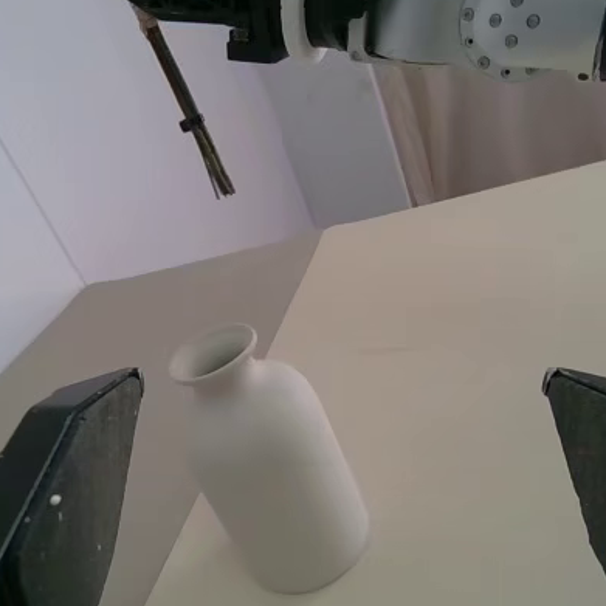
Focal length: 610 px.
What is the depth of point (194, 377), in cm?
32.8
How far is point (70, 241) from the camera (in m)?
0.924
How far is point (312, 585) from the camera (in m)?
0.351
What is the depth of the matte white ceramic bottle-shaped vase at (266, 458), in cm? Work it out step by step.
Physical span ≈ 16.1 cm
Edges: (209, 331), (323, 586)
Apparent span = √((323 - 209)² + (586 - 331)²) = 279 px
Depth = focal length × physical span / apparent span = 610 × 16.1 / 279 = 35.2 cm
